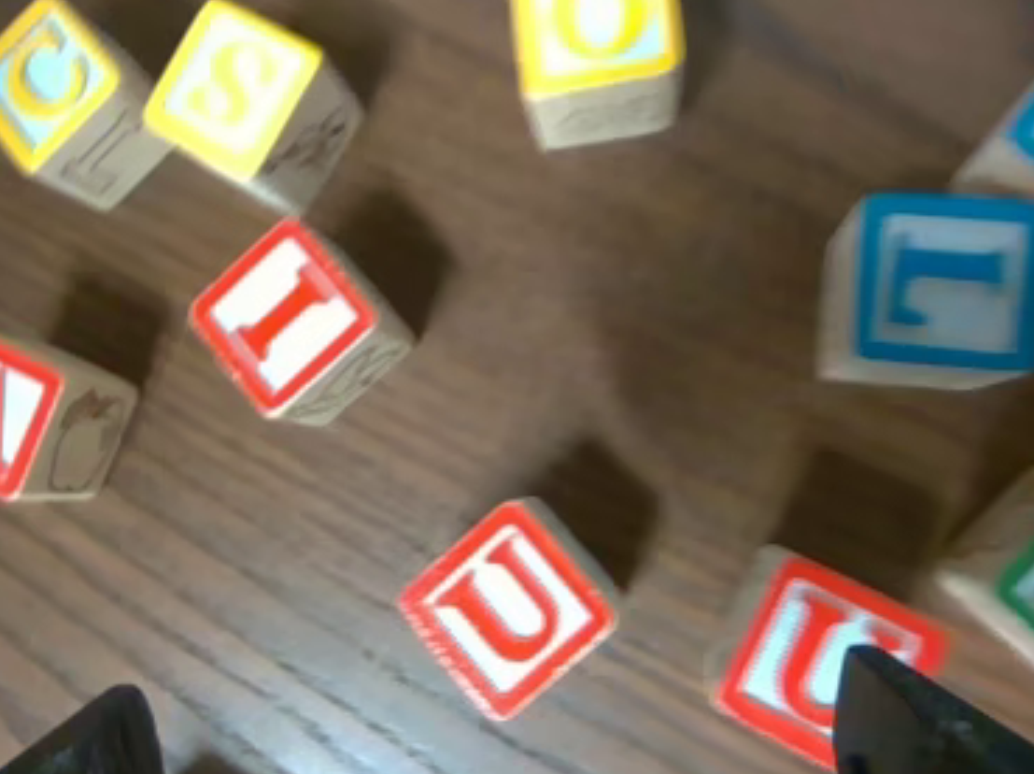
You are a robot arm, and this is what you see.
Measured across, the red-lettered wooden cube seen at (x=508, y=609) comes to 0.033 m.
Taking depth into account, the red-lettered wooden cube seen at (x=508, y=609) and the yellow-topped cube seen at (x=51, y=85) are 0.146 m apart.
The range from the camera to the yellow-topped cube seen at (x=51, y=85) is 0.194 m.
